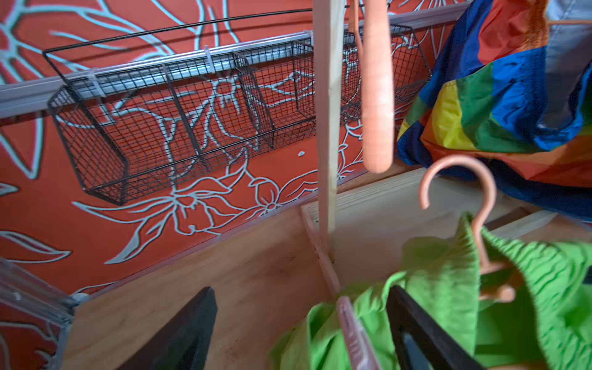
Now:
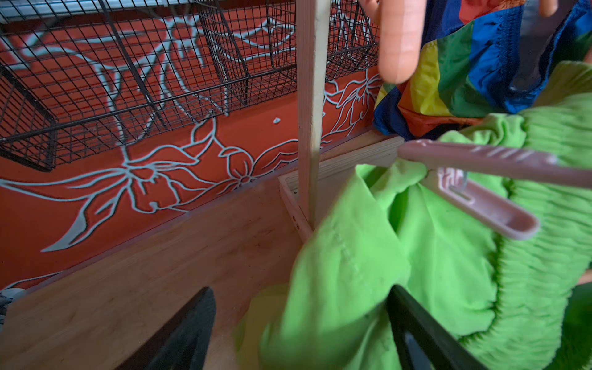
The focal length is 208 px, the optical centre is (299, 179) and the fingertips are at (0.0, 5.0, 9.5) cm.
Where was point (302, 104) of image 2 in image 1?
[320, 149]
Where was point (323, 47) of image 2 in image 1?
[336, 108]
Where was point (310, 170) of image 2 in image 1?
[328, 205]
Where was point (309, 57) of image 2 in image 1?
[324, 115]
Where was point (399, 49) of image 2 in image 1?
[376, 142]
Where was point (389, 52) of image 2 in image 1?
[369, 144]
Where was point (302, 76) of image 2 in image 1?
[320, 128]
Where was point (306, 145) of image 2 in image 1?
[324, 184]
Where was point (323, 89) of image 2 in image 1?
[338, 137]
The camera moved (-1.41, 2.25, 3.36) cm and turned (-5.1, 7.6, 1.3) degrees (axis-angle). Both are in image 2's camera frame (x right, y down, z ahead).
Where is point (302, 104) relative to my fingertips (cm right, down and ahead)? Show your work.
In image 1: (320, 149)
Lens distortion: small, but non-square pixels can throw off triangulation
Estimated depth ≈ 27.3 cm
Right of the camera ≈ 0.4 cm
Down from the camera ≈ -9.1 cm
Offset = (right, down, depth) - fingertips = (0.4, -9.1, 27.3) - (0.0, 5.0, 9.5) = (0.4, -14.1, 17.8) cm
If I closed now, would that point be between the fingertips? no
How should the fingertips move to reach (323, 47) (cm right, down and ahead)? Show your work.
In image 1: (336, 108)
Lens distortion: small, but non-square pixels can throw off triangulation
Estimated depth ≈ 21.2 cm
Right of the camera ≈ 2.5 cm
Down from the camera ≈ -12.6 cm
Offset = (right, down, depth) - fingertips = (2.5, -12.6, 21.2) - (0.0, 5.0, 9.5) = (2.5, -17.6, 11.7) cm
If I closed now, would that point be between the fingertips? no
